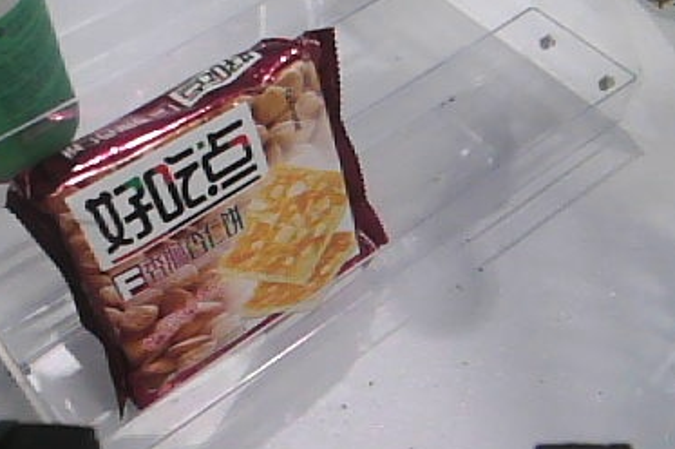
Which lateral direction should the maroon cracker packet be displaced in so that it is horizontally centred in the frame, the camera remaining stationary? Right
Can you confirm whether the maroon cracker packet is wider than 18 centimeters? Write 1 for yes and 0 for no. 0
